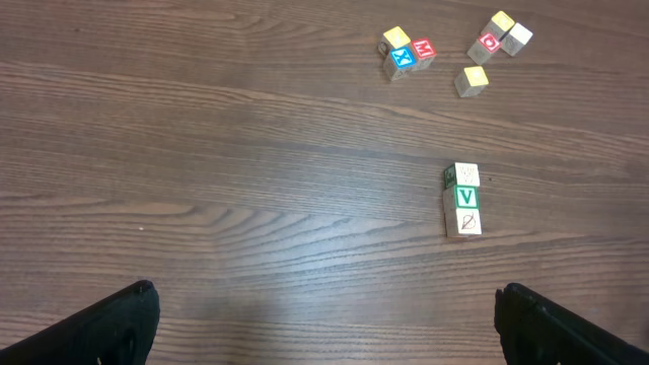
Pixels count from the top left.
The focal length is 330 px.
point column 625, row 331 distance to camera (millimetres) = 411
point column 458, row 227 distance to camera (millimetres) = 387
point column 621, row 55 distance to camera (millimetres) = 560
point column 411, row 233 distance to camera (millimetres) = 406
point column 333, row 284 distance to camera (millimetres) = 374
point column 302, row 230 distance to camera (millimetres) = 386
